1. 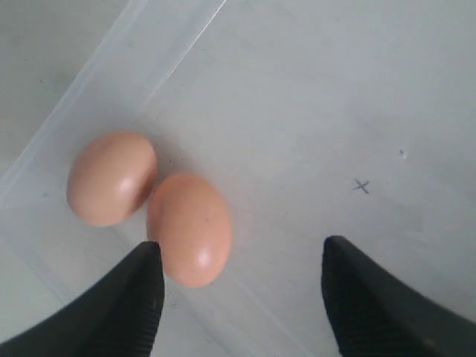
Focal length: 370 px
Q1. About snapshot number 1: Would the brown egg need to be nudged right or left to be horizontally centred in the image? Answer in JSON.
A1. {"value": "right"}

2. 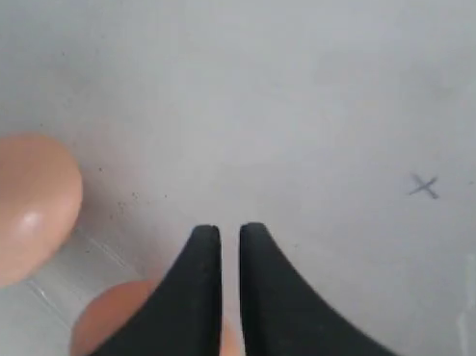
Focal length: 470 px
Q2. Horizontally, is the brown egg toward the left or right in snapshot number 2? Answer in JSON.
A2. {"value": "left"}

